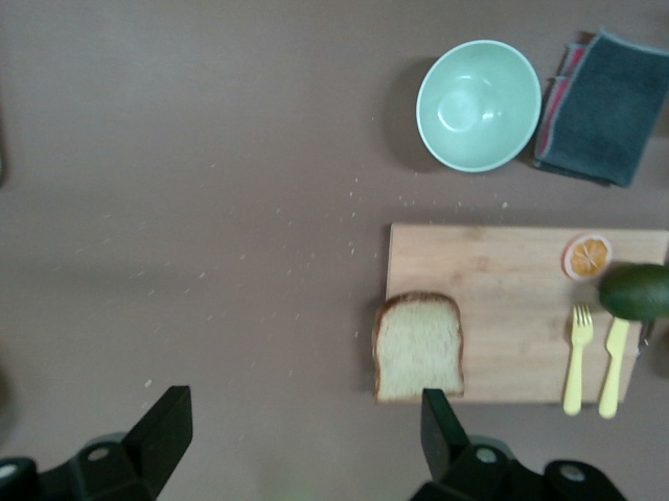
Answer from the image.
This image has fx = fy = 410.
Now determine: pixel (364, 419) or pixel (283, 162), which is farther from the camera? Pixel (364, 419).
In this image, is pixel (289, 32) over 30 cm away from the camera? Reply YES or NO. YES.
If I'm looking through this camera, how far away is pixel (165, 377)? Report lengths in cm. 53.0 cm.
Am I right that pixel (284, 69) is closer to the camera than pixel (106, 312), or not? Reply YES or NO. YES.
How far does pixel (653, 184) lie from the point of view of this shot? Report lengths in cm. 46.2 cm.
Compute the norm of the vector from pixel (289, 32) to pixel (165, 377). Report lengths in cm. 44.4 cm.
